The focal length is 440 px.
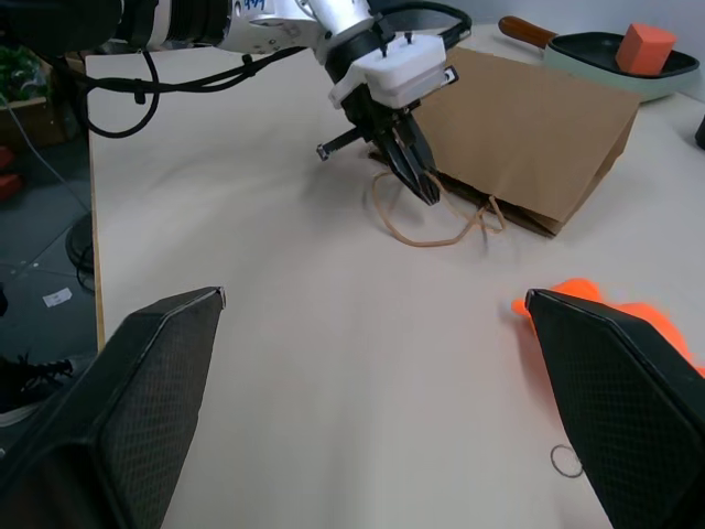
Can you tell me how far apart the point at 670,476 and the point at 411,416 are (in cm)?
18.5

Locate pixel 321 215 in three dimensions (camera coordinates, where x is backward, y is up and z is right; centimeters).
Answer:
(-36.3, 3.9, -2.1)

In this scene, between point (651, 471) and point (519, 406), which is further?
point (519, 406)

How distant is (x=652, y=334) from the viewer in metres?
0.070

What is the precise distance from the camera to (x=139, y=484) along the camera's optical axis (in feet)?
0.197

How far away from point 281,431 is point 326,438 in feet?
0.077

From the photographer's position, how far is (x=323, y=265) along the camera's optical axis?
12.64 inches

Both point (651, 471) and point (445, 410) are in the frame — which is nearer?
point (651, 471)

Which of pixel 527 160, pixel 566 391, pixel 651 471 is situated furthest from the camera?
pixel 527 160

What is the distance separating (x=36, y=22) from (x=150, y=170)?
176 millimetres

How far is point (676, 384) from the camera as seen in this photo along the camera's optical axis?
0.198 feet

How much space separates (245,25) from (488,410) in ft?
0.983

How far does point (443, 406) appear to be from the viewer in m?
0.239

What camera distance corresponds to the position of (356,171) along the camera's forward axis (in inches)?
16.01

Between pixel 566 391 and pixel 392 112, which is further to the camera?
pixel 392 112

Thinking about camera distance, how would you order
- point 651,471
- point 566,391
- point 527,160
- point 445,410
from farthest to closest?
1. point 527,160
2. point 445,410
3. point 566,391
4. point 651,471

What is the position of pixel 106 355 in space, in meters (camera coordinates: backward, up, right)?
(-0.065, -0.014, -0.036)

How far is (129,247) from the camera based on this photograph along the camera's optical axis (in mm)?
328

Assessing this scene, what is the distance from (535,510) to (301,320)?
161 millimetres

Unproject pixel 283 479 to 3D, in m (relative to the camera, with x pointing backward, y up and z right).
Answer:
(-0.207, -0.104, -0.030)

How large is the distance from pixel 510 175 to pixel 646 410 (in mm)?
320

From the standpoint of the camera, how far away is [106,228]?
339mm

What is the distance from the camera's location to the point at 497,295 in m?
0.303
